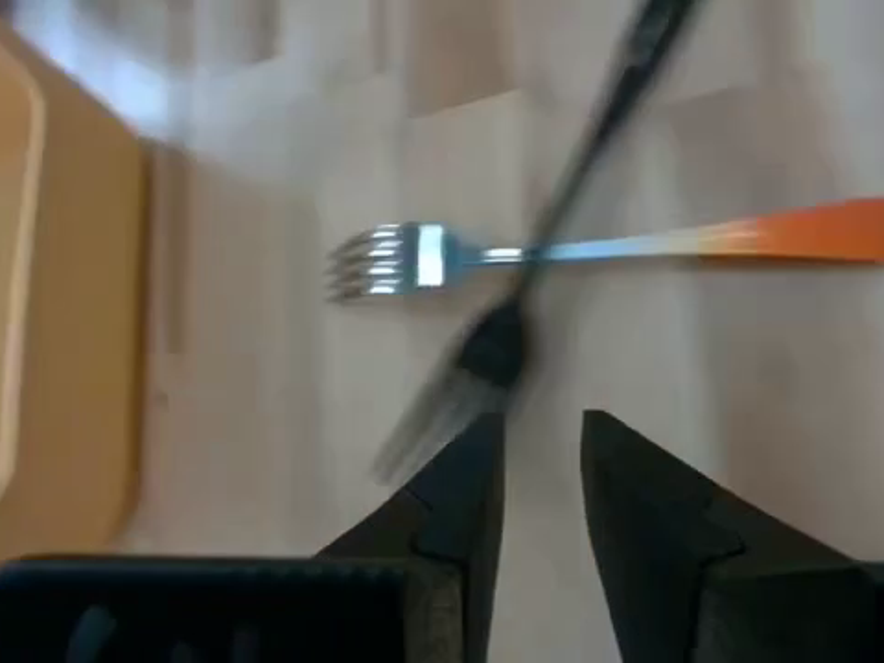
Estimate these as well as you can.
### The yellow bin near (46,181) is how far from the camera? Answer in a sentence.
From the viewpoint of this photo, the yellow bin near (46,181) is 188 millimetres away.

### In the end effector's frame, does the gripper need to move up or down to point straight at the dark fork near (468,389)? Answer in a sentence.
In the gripper frame, the vertical direction toward the dark fork near (468,389) is down.

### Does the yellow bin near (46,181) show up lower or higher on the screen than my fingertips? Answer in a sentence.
In the 2D image, the yellow bin near (46,181) appears higher than the fingertips.

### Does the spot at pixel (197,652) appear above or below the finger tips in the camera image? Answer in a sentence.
The spot at pixel (197,652) appears below the finger tips in the camera image.

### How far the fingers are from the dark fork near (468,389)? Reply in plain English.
Distance from the fingertips to the dark fork near (468,389): 75 millimetres.

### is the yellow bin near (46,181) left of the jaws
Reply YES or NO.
YES

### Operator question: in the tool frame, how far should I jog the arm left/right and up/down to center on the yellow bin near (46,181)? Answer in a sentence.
In the gripper's own frame, pointing the fingers straight at the yellow bin near (46,181) calls for a shift of 154 millimetres to the left and 38 millimetres up.

